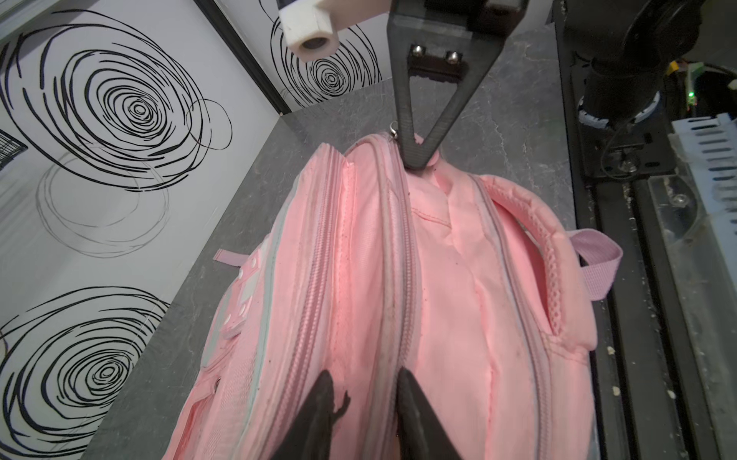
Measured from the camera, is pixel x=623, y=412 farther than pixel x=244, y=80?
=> Nope.
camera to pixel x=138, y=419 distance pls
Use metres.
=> Around 0.428 metres.
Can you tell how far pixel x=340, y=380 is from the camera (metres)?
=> Around 0.097 metres.
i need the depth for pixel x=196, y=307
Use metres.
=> Around 0.512 metres.
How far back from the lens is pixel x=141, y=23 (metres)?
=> Around 0.555 metres.
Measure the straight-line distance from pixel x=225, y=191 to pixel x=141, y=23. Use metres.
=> Around 0.366 metres.
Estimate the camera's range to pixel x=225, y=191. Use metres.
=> Around 0.706 metres.
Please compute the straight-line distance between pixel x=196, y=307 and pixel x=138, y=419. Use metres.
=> Around 0.180 metres.
